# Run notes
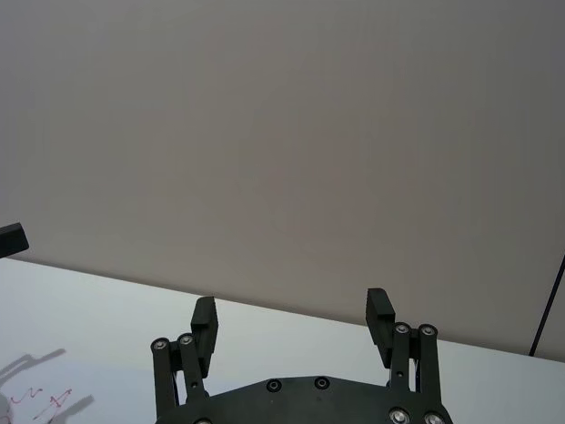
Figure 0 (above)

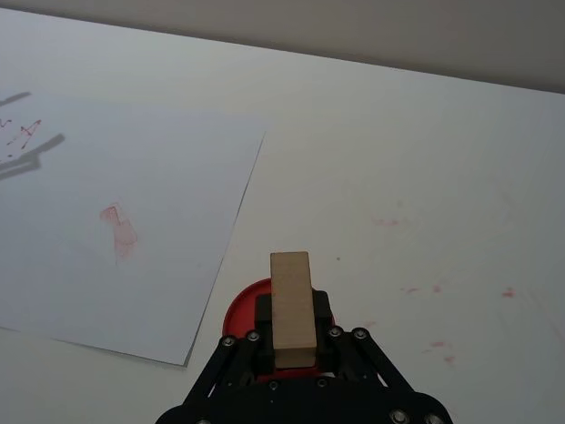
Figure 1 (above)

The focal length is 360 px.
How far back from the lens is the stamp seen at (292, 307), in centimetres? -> 15.3 centimetres
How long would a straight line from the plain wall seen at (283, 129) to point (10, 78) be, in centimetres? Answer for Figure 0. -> 33.9 centimetres
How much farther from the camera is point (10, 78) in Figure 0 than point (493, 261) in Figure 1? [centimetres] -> 19.8 centimetres
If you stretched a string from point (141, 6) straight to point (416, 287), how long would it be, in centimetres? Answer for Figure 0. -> 43.4 centimetres
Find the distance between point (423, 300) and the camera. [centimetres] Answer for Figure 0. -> 42.5 centimetres
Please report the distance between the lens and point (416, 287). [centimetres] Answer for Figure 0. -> 42.0 centimetres
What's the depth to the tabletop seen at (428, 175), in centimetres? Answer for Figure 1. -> 27.0 centimetres
